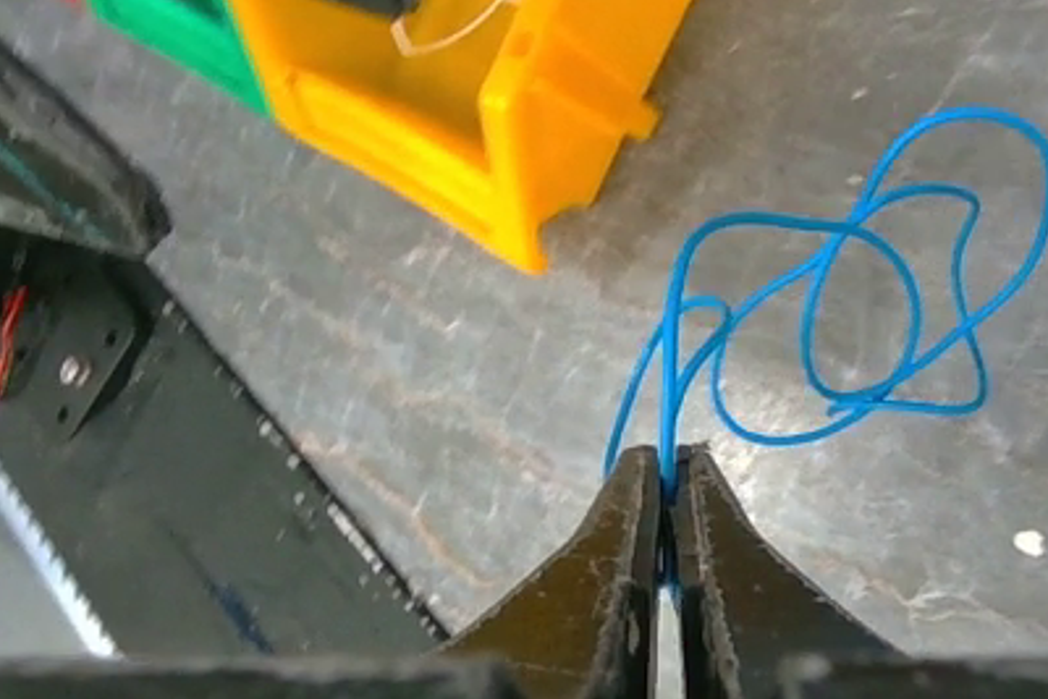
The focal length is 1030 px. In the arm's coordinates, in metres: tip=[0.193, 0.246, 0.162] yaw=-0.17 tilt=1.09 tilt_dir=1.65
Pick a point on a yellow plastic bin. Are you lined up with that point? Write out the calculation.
Yellow plastic bin: at (501, 126)
Going straight down, the gripper lands at: (900, 485)
Error right in the picture ≈ -0.082 m
Error up in the picture ≈ 0.092 m
Picture right, in the arm's axes = (cos(yaw), sin(yaw)) = (cos(-0.17), sin(-0.17)) = (0.986, -0.169)
Picture up, in the arm's axes = (-sin(yaw), cos(yaw)) = (0.169, 0.986)
Move = error right * picture right + error up * picture up = -0.082 * (0.986, -0.169) + 0.092 * (0.169, 0.986) = (-0.065, 0.105) m
Goal = tip + move = (0.193, 0.246) + (-0.065, 0.105) = (0.128, 0.351) m
Length of the move = sqrt((-0.065)^2 + 0.105^2) = 0.123 m
Lined up (within 0.02 m)? 0.123 >= 0.02, so no
